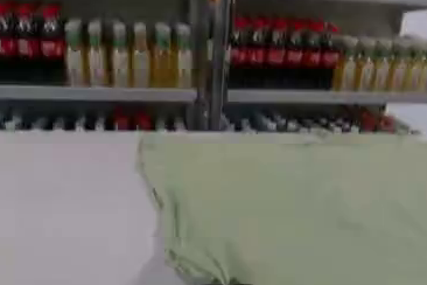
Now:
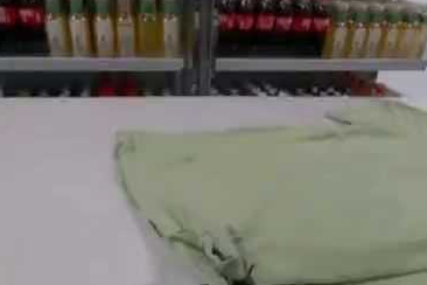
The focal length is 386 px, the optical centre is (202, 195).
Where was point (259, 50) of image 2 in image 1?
[270, 83]
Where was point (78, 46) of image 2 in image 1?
[96, 77]
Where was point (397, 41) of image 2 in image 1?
[405, 75]
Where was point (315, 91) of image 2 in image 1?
[324, 122]
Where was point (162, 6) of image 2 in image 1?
[177, 40]
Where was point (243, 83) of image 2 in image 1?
[253, 114]
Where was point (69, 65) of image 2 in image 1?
[86, 95]
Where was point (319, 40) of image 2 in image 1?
[328, 73]
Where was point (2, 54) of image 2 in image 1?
[23, 83]
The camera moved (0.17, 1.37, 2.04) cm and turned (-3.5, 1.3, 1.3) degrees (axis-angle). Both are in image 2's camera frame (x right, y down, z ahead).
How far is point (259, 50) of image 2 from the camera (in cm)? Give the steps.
Same point in image 1: (270, 83)
Lens distortion: small
Without the rotation = (270, 83) rotated by (3.5, -1.3, -1.3) degrees = (259, 56)
Disparity in y = 56 - 50 = 6 px, too small to triangulate
Estimated depth ≈ 138.5 cm
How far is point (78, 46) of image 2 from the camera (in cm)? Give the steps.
Same point in image 1: (96, 77)
Lens distortion: small
Without the rotation = (96, 77) rotated by (3.5, -1.3, -1.3) degrees = (81, 52)
Disparity in y = 52 - 46 = 6 px, too small to triangulate
Estimated depth ≈ 122.6 cm
